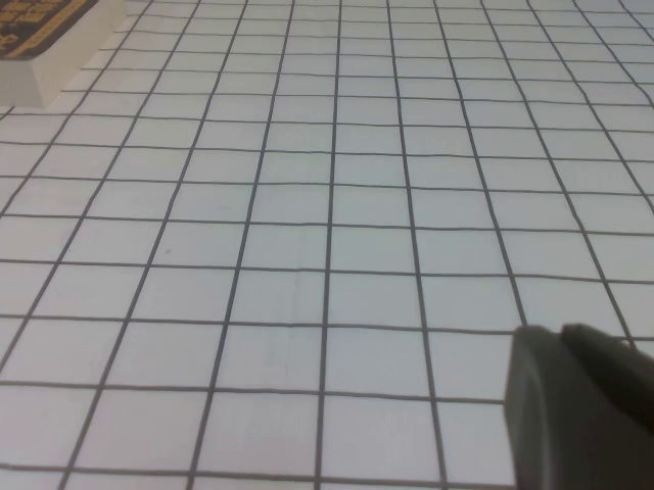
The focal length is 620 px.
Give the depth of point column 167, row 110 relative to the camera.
457 mm

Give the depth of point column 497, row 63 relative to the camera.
522 mm

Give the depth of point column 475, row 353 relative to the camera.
283 mm

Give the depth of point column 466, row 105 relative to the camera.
465 mm

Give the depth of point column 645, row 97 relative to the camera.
477 mm

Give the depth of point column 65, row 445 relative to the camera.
247 mm

